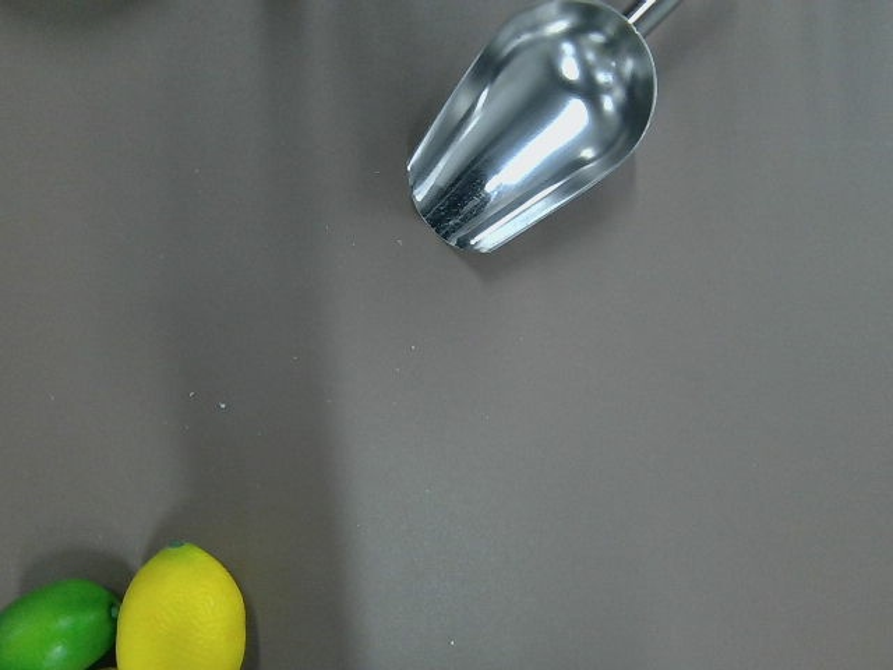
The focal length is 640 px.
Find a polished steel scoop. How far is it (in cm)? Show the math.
Location: (536, 126)
Edge pixels: (486, 45), (611, 171)
Size in pixels = sqrt((611 - 486)^2 + (171 - 45)^2) = 177 px
Physical size: about 9.5 cm
Depth = focal length * physical size / size in pixels = 640 * 9.5 / 177 = 34.4 cm
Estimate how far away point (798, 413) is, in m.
0.39
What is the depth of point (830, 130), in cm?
38.1
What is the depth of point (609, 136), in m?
0.35
